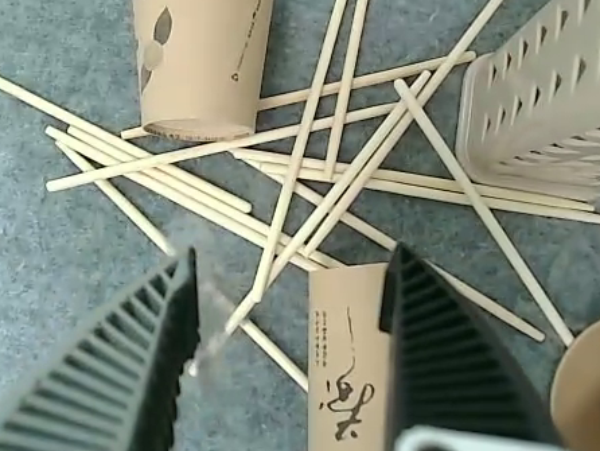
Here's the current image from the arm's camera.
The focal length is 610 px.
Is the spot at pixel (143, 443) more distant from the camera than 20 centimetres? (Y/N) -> N
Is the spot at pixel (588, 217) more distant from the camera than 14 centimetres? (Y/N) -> Y
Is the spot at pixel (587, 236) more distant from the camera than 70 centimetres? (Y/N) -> N
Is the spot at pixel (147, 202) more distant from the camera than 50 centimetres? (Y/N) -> N
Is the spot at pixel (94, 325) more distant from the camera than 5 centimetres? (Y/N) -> Y
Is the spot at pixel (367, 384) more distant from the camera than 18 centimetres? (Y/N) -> Y
